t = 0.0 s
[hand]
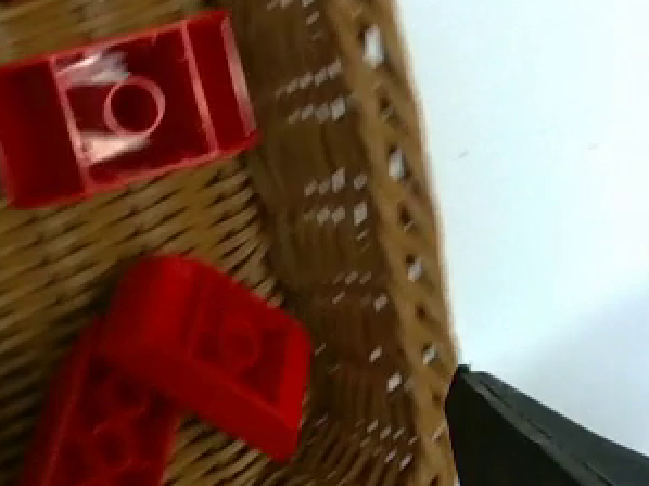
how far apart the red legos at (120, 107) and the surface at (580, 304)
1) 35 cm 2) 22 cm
2) 22 cm
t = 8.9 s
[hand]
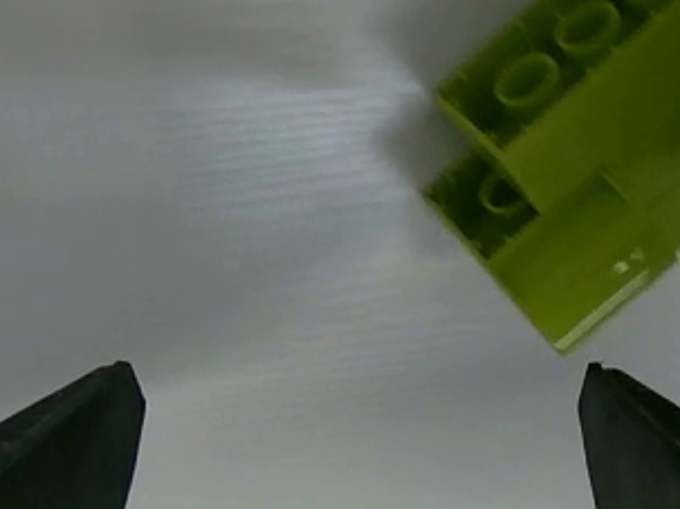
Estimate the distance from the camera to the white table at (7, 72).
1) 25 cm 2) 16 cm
2) 16 cm
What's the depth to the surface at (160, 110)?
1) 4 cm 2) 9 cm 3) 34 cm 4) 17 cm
4) 17 cm
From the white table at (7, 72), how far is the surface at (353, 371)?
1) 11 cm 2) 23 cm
1) 11 cm
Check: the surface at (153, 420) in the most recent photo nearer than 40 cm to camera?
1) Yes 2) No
1) Yes
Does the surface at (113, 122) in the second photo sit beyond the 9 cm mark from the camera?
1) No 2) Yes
2) Yes
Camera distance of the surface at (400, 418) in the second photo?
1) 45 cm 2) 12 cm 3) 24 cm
3) 24 cm
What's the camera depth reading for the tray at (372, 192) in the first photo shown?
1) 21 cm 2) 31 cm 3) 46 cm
1) 21 cm
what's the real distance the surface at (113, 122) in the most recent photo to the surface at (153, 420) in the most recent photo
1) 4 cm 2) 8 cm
2) 8 cm
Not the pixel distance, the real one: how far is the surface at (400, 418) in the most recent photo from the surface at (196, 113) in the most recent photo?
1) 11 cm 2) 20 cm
1) 11 cm
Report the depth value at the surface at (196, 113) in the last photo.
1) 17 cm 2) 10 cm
1) 17 cm
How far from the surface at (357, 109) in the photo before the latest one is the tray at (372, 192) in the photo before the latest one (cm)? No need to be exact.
2 cm.
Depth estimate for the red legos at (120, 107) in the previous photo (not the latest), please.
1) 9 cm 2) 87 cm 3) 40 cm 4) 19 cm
4) 19 cm
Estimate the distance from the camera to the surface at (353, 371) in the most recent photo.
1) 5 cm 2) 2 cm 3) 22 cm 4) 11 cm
3) 22 cm
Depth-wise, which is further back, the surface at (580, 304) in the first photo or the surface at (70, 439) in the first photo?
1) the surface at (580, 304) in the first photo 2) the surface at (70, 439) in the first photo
1) the surface at (580, 304) in the first photo
